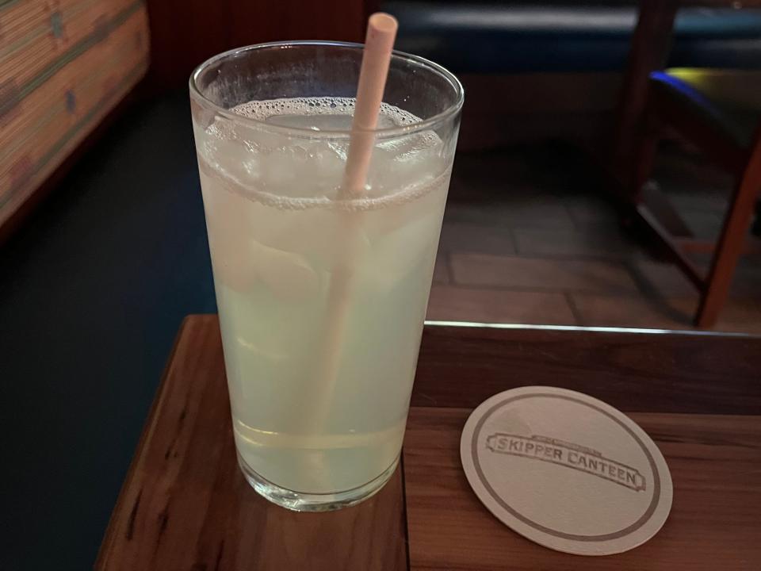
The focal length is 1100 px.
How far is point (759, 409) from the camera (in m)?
0.504
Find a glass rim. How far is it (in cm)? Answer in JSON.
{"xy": [331, 132], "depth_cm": 35.7}
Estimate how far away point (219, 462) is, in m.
0.460
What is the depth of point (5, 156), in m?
0.624
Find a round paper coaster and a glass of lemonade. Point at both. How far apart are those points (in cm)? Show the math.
Round paper coaster: pixel (566, 470), depth: about 45.7 cm
Glass of lemonade: pixel (320, 258), depth: about 38.3 cm
Offset across the image: about 13.1 cm
Depth offset = 45.7 - 38.3 = 7.4 cm
Distance = sqrt(offset across the image^2 + depth offset^2) = sqrt(13.1^2 + 7.4^2) = 15.0 cm
